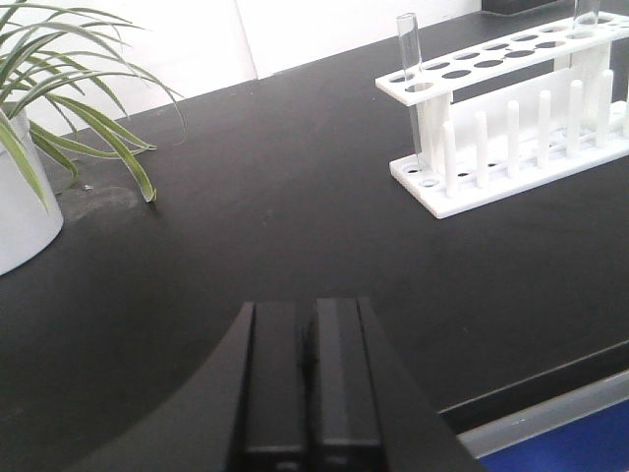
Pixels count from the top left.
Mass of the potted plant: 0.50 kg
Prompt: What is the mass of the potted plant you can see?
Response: 0.50 kg

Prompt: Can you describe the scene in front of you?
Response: I'm looking over a dark work surface with my gripper at the bottom of the view. A white plastic rack with a few glass tubes stands at the upper right, and a leafy plant in a pale pot is on the left. The wall behind is white, and there is a patch of blue at the bottom right corner.

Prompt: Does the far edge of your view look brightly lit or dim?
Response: Brightly lit

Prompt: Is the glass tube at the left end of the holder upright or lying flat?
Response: Upright

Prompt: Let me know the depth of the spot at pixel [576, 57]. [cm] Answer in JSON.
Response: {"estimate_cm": 39.2}

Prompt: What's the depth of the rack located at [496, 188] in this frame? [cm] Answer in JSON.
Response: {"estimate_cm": 40.1}

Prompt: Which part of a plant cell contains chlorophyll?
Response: The chloroplast

